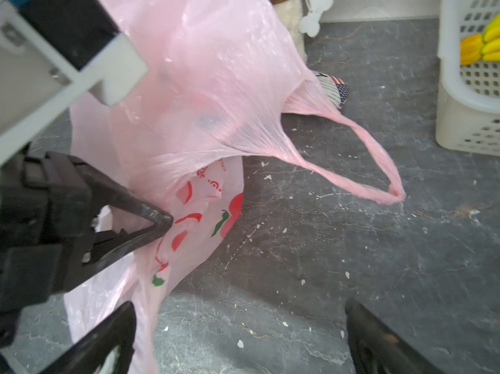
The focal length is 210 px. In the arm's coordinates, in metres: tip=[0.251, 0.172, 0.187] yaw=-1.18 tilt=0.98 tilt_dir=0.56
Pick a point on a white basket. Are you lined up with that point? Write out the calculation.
White basket: pixel (495, 117)
Spot straight below the gripper: (282, 313)
Gap right in the picture ≈ 0.204 m
Gap up in the picture ≈ 0.143 m
Picture right, in the arm's axes = (cos(yaw), sin(yaw)) = (cos(-1.18), sin(-1.18)) = (0.381, -0.925)
Picture up, in the arm's axes = (-sin(yaw), cos(yaw)) = (0.925, 0.381)
Move = gap right · picture right + gap up · picture up = 0.204 · (0.381, -0.925) + 0.143 · (0.925, 0.381) = (0.210, -0.134) m
New position = tip + move = (0.251, 0.172) + (0.210, -0.134) = (0.461, 0.038) m
Length of the move = √(0.210² + (-0.134)²) = 0.249 m
Lined up (within 0.02 m)? 0.249 ≥ 0.02, so no
